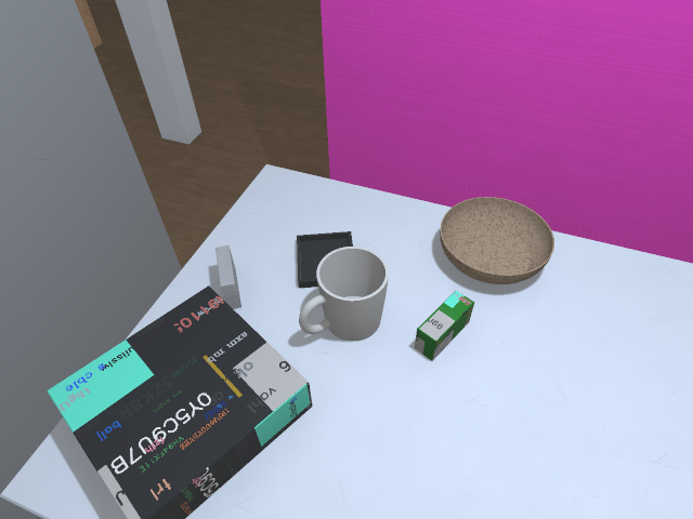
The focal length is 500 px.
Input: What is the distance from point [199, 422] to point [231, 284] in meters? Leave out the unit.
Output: 0.166
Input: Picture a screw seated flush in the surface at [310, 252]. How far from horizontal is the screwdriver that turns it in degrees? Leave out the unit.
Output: 90
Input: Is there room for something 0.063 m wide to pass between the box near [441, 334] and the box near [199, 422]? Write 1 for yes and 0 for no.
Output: 1
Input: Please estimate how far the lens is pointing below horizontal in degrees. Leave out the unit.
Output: 48
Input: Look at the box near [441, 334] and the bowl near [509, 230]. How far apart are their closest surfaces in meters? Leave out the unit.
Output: 0.037
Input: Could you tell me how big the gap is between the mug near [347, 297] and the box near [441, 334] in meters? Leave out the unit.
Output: 0.044
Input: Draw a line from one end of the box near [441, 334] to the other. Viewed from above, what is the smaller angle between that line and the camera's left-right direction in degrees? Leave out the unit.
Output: 47
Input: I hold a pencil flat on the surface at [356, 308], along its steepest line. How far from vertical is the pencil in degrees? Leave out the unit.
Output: 3
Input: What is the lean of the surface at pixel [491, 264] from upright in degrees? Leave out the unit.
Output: 90
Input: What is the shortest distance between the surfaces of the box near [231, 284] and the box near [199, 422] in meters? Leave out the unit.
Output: 0.010
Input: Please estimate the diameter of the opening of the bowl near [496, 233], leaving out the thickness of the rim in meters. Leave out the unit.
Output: 0.134
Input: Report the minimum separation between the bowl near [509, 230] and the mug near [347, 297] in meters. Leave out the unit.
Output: 0.097
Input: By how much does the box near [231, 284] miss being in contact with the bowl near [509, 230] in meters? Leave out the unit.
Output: 0.253
